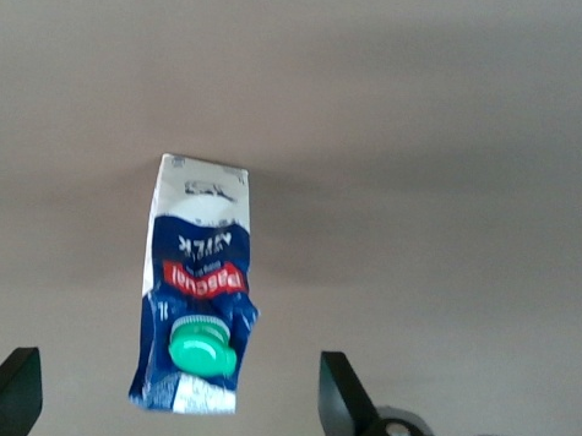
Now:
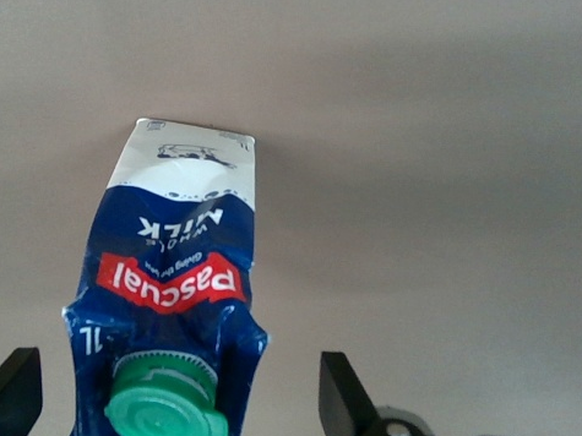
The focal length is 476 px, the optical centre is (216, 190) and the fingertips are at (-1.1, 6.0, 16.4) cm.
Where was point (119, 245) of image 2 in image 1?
[170, 256]
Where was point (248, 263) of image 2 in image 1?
[246, 268]
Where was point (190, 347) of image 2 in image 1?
[216, 316]
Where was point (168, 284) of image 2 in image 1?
[200, 280]
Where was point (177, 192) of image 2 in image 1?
[200, 219]
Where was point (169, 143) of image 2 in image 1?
[191, 180]
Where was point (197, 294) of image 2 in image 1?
[219, 288]
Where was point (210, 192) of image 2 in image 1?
[221, 220]
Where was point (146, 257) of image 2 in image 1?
[186, 263]
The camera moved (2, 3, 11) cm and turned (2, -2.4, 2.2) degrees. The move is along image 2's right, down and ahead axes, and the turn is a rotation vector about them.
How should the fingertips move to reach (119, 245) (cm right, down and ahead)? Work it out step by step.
Match in image 1: (170, 256)
Lens distortion: small
With the camera's turn undone = (170, 256) rotated by (-2, 2.4, -2.2) degrees = (193, 274)
Parallax in x = 193 − 119 = 74 px
Pixels from centre = 193 − 216 = -23 px
Depth = (focal length × move right − pixels from centre × move ahead) ÷ parallax = (476 × 2 − (-23) × 11) ÷ 74 = (952 − (-253)) ÷ 74 = 1205 ÷ 74 = 16.3 cm
Right of the camera = (x − centre x) × depth ÷ focal length = (119 − 216) × 16.3 ÷ 476 = -3.3 cm
Down from the camera = (y − centre y) × depth ÷ focal length = (245 − 190) × 16.3 ÷ 476 = 1.9 cm
Offset = (right, down, depth) − fingertips = (-3.3, 1.9, 16.3) − (-1.1, 6.0, 16.4) = (-2.2, -4.1, -0.1) cm
Is that point where the fingertips would close? no
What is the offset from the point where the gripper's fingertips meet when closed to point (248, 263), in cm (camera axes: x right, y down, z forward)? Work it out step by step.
Match in image 1: (246, 268)
Lens distortion: small
With the camera's turn undone = (246, 268) rotated by (-2, 2.4, -2.2) degrees = (270, 284)
Parallax in x = 270 − 248 = 22 px
Pixels from centre = 270 − 216 = 54 px
Depth = (focal length × move right − pixels from centre × move ahead) ÷ parallax = (476 × 2 − 54 × 11) ÷ 22 = (952 − 594) ÷ 22 = 358 ÷ 22 = 16.3 cm
Right of the camera = (x − centre x) × depth ÷ focal length = (248 − 216) × 16.3 ÷ 476 = 1.1 cm
Down from the camera = (y − centre y) × depth ÷ focal length = (263 − 190) × 16.3 ÷ 476 = 2.5 cm
Offset = (right, down, depth) − fingertips = (1.1, 2.5, 16.3) − (-1.1, 6.0, 16.4) = (2.2, -3.5, -0.1) cm
Is that point where the fingertips would close? no
